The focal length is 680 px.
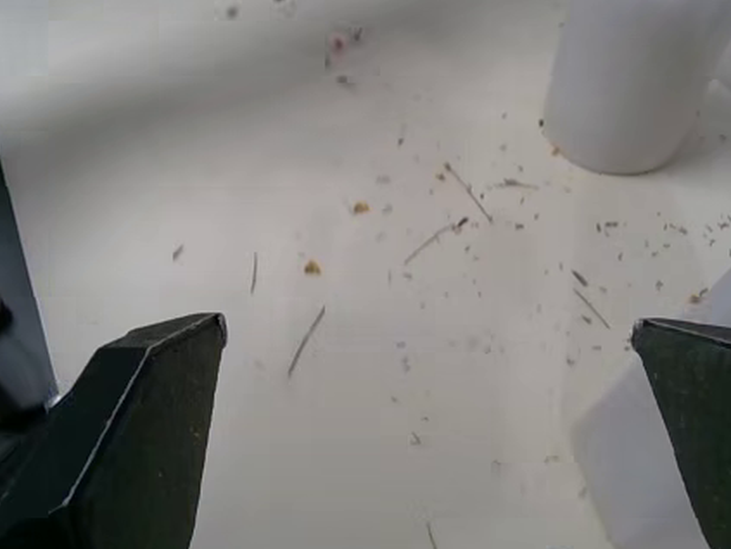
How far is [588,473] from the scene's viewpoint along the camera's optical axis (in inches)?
9.83

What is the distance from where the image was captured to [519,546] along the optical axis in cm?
24.3

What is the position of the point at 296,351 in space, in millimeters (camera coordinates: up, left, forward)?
(-33, 29, 292)

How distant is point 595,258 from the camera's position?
324 mm

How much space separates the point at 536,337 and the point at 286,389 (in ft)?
0.360

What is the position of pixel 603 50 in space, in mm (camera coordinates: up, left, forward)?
(103, -110, 312)

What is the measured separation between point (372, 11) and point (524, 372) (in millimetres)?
276

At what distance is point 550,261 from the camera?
32.3 cm

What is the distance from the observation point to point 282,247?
1.071ft

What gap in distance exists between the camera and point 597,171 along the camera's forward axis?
14.13 inches

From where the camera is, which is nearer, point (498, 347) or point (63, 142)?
point (498, 347)

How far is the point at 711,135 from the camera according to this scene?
377 mm

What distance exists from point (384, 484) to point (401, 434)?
0.070ft

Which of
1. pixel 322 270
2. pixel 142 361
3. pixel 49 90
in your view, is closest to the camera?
pixel 142 361

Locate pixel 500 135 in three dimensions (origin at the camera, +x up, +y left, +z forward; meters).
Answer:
(0.077, -0.075, 0.376)

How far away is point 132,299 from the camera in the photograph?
1.007 feet

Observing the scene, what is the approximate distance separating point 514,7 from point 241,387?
319 millimetres

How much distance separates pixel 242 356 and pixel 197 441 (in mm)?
198

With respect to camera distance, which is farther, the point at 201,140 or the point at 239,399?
the point at 201,140

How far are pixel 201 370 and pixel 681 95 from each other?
0.301m

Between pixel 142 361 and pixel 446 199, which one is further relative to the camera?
pixel 446 199

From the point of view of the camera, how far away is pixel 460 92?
0.398 metres

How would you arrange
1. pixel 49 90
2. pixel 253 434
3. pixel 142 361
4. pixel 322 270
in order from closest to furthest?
pixel 142 361
pixel 253 434
pixel 322 270
pixel 49 90
